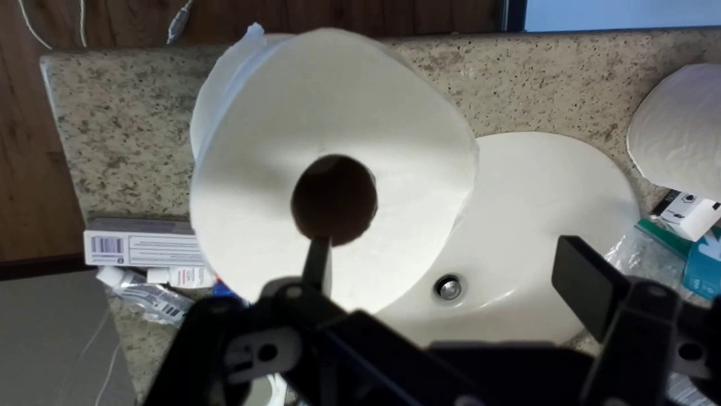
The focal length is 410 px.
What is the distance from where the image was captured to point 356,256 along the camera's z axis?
197 millimetres

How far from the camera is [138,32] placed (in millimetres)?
1076

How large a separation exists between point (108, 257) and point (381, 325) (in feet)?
1.19

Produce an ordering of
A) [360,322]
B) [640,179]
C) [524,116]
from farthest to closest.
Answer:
[640,179]
[524,116]
[360,322]

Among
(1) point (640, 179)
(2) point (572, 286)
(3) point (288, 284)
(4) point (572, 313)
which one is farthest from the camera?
(4) point (572, 313)

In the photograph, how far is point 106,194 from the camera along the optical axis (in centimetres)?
37.9

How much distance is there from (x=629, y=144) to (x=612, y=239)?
5.36 inches

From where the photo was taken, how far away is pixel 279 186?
175 mm

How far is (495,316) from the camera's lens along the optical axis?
2.214 feet

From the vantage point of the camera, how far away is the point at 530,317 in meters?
0.65

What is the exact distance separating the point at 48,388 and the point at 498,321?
30.42 inches

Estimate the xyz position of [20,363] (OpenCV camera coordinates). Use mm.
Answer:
(-646, 301, 780)

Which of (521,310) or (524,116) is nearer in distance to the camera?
(524,116)

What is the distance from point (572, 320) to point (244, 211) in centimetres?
58.4

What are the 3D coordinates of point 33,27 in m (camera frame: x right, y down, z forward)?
(-0.816, -0.436, 1.023)

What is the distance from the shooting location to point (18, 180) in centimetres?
112.3

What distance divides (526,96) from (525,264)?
0.32 m

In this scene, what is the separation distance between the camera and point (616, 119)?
18.32 inches

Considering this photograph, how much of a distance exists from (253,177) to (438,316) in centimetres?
57.1

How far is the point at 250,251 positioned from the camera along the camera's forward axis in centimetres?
18.4

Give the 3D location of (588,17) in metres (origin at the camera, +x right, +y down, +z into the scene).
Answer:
(0.503, -0.417, 0.927)

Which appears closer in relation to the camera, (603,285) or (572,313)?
(603,285)

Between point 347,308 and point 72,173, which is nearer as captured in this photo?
point 347,308
